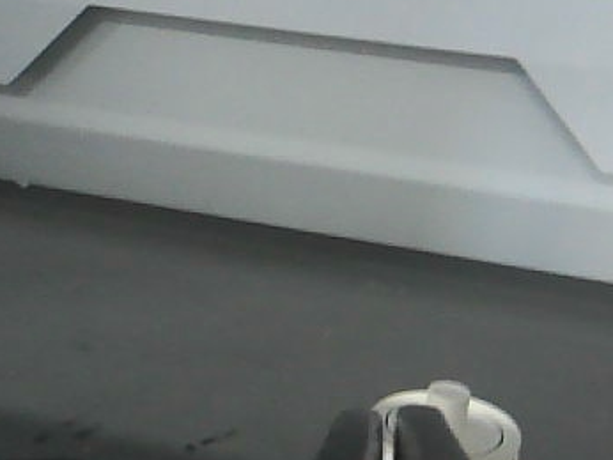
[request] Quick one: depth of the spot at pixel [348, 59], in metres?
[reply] About 0.990 m.
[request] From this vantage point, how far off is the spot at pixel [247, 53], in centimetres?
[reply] About 102.9 cm.
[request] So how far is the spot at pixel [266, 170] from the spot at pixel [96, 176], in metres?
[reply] About 0.231 m.
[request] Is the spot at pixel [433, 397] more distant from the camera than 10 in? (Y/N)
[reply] Y.
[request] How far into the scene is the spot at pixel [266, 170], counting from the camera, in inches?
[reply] About 41.9 in.
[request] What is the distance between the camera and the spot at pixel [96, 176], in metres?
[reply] About 1.144 m.
